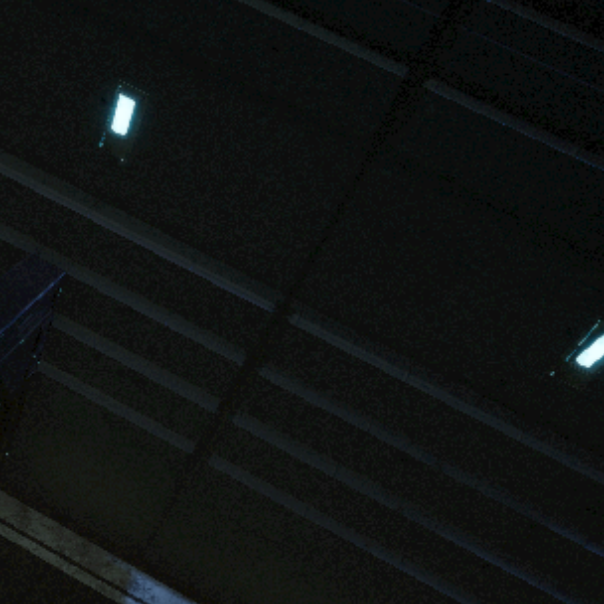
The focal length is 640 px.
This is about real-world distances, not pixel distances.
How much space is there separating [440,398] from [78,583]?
659 centimetres

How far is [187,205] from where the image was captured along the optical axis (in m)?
7.78

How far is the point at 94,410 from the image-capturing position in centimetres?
938

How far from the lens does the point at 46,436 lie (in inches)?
398

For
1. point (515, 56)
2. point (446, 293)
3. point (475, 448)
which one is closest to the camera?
point (515, 56)

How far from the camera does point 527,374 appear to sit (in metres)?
8.23

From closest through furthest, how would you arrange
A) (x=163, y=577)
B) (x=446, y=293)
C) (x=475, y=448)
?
(x=446, y=293) < (x=475, y=448) < (x=163, y=577)

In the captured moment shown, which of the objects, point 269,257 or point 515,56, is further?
point 269,257

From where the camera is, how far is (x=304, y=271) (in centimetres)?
823

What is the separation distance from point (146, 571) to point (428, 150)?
8498 millimetres

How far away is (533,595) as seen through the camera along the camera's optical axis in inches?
378

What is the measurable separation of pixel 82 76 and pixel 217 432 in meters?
5.34

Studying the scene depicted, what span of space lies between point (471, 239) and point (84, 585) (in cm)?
809

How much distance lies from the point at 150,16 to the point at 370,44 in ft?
7.78

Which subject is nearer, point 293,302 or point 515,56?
point 515,56

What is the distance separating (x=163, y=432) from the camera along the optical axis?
9436mm

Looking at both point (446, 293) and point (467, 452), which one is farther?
point (467, 452)

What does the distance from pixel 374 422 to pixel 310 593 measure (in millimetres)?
3671

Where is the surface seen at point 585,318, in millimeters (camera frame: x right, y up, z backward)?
(3052, -150, -7779)

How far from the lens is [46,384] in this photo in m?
9.29

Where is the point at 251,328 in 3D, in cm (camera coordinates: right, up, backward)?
(-68, -33, -825)

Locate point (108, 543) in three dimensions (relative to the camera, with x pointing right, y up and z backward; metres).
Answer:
(-3.42, -4.21, -11.05)

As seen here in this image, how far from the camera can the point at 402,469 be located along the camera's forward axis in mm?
8943
